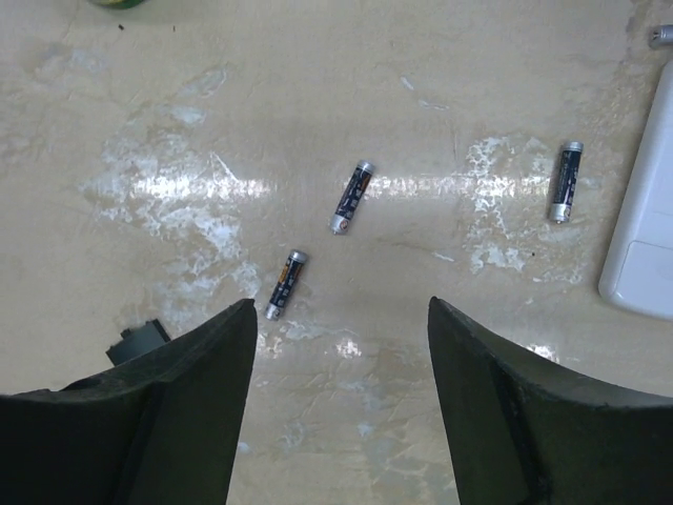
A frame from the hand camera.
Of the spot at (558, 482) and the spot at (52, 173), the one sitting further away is the spot at (52, 173).
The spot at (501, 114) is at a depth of 0.23 m.
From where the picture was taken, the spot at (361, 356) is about 0.24 m away.
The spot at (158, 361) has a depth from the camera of 0.09 m.
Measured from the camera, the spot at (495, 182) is 0.23 m away.
